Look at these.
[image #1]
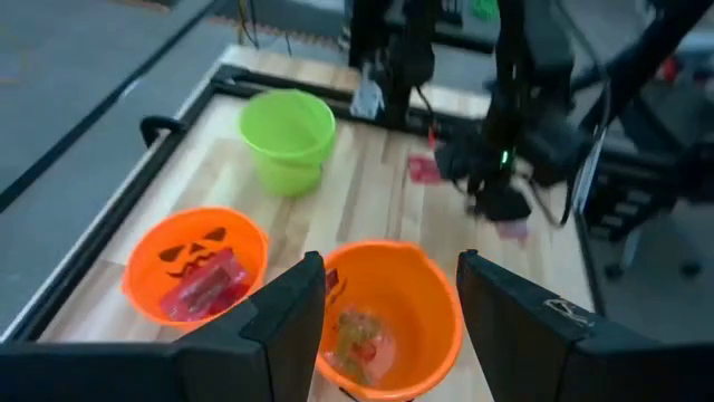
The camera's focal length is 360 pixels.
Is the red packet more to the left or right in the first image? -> left
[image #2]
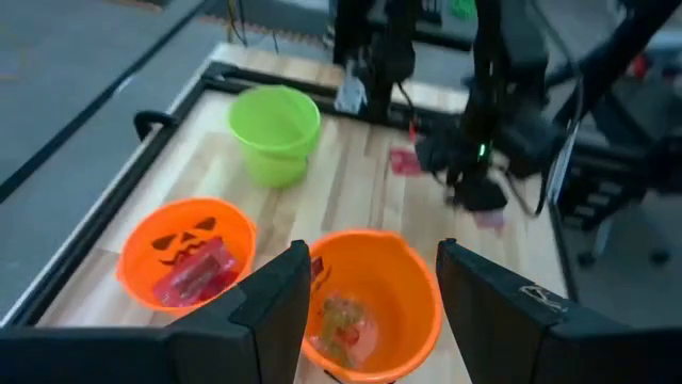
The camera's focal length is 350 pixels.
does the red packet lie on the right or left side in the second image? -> left
